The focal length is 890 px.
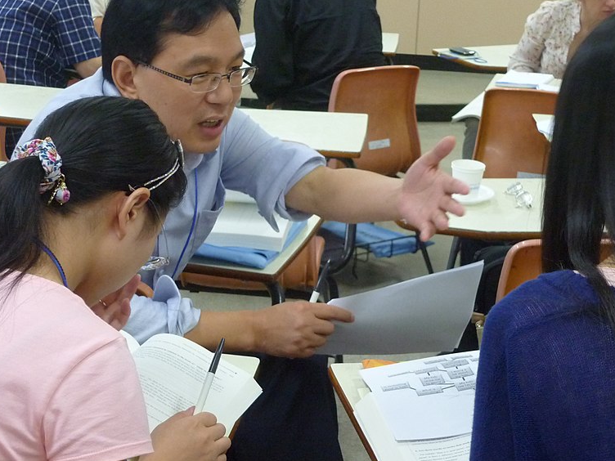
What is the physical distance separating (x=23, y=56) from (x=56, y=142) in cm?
273

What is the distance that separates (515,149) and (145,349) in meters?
2.03

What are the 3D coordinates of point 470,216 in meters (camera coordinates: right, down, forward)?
(0.45, -0.04, 2.44)

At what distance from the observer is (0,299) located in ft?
3.44

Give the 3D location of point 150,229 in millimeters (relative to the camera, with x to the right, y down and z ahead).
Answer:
(-217, -2, 1241)

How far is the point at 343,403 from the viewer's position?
4.83 ft

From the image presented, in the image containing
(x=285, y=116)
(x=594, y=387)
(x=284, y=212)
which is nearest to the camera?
(x=594, y=387)

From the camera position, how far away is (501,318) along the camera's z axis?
87 cm

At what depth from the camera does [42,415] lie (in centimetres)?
101

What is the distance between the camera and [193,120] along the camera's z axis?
5.95 ft

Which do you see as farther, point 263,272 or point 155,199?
point 263,272

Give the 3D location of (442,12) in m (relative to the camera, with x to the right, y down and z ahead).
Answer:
(1.21, -1.95, 7.92)

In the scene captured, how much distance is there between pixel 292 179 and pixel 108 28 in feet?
1.73

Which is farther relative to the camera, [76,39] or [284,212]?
[76,39]

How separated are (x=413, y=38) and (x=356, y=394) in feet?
22.7

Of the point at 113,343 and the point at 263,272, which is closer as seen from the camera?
the point at 113,343

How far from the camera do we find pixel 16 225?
3.62 ft

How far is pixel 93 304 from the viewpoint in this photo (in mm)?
1355

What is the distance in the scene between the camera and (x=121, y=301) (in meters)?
1.47

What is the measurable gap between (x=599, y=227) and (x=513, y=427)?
221 millimetres

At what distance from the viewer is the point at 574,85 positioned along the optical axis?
2.95 feet

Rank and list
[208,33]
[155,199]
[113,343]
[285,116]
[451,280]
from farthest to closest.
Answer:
1. [285,116]
2. [208,33]
3. [451,280]
4. [155,199]
5. [113,343]

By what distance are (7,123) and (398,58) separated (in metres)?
5.66
